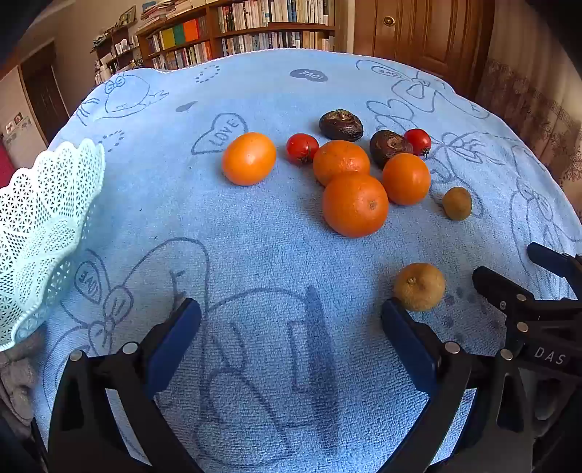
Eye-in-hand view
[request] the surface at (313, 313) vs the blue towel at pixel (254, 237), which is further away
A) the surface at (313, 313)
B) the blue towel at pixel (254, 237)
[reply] B) the blue towel at pixel (254, 237)
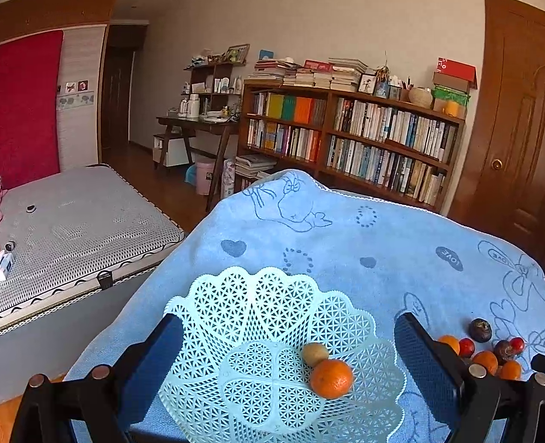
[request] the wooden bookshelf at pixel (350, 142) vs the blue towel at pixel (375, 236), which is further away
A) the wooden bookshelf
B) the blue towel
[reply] A) the wooden bookshelf
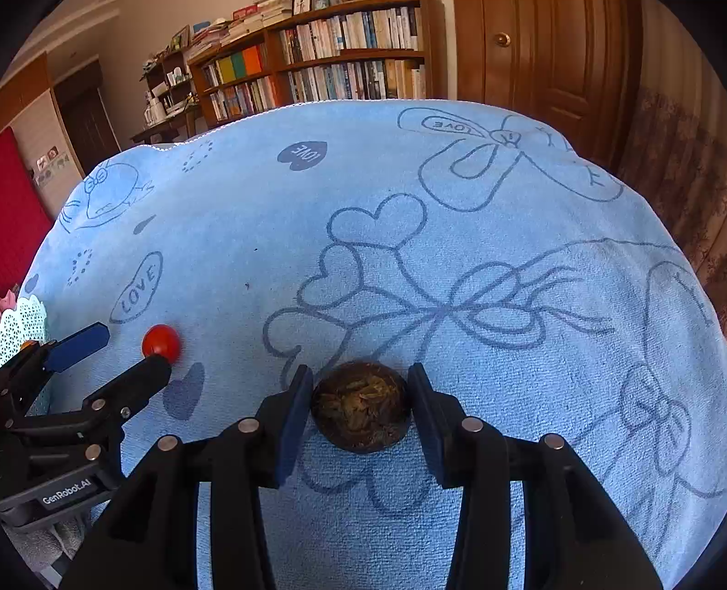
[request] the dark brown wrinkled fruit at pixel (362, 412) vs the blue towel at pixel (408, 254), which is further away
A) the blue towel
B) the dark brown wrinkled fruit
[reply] A) the blue towel
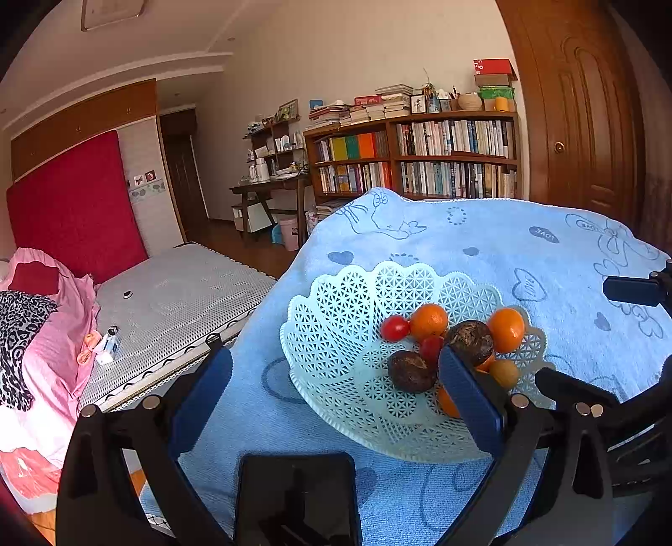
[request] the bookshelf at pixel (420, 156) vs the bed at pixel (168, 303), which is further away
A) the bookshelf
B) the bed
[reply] A) the bookshelf
